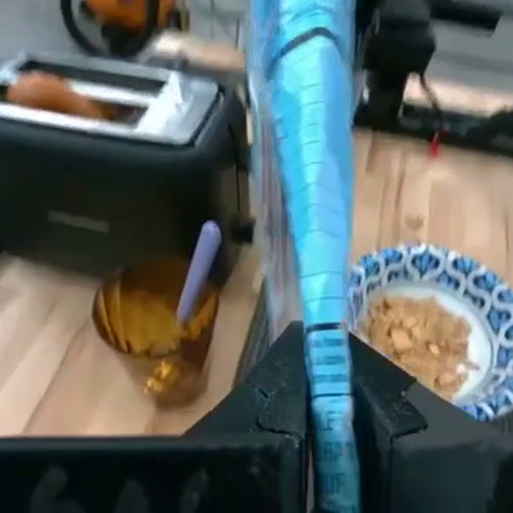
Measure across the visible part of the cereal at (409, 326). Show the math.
Physical size ≈ 11.0 cm
Edges: (373, 299), (468, 370)
Apparent size = √((468 − 373)² + (370 − 299)²) = 119 px
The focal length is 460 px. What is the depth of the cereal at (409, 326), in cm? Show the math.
Depth = focal length × physical size / apparent size = 460 × 11.0 / 119 = 42.5 cm
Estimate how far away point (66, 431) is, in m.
0.377
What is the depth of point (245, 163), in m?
0.415
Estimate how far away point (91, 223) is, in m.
0.404
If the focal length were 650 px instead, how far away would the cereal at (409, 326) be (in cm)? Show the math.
Depth = focal length × physical size / apparent size = 650 × 11.0 / 119 = 60.1 cm
